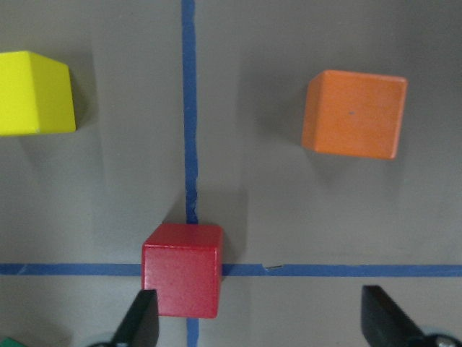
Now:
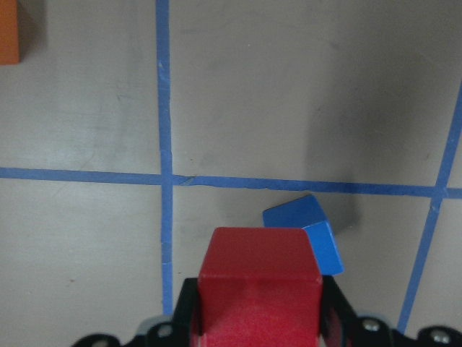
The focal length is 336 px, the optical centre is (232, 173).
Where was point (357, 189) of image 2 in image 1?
out of view
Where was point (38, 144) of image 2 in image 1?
[371, 237]
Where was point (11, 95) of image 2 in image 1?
[350, 186]
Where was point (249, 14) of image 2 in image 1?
out of view
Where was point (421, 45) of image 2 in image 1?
out of view
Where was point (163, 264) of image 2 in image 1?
out of view
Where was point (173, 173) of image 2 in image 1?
out of view
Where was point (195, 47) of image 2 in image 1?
out of view
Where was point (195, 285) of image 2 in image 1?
on the gripper
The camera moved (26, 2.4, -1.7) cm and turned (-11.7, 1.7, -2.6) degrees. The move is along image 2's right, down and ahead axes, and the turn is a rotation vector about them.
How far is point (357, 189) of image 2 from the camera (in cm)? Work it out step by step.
Match in image 1: out of view, so can't triangulate
Estimated depth ≈ 29.1 cm
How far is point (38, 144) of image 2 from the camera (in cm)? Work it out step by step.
Match in image 1: (371, 237)
Lens distortion: small
With the camera's turn undone = (371, 237) rotated by (11.7, -1.7, 2.6) degrees = (356, 173)
Disparity in x = 356 − 38 = 318 px
Pixels from centre = 356 − 232 = 124 px
Depth = (focal length × move right − pixels from centre × move ahead) ÷ disparity = (336 × 26 − 124 × (-1.7)) ÷ 318 = (8736 − (-210.8)) ÷ 318 = 8946.8 ÷ 318 = 28.1 cm
